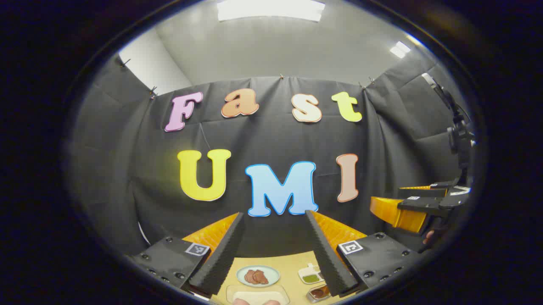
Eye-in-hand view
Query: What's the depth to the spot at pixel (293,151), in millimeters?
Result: Roughly 628 millimeters from the viewpoint.
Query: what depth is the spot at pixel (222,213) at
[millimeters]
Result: 596 millimeters, roughly.
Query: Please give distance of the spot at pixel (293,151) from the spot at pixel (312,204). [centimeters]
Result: I get 30.8 centimeters.
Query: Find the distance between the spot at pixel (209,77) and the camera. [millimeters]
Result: Around 1955 millimeters.
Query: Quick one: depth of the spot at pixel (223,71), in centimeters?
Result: It's 183.7 centimeters away.
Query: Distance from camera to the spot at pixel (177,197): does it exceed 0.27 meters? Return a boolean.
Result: true
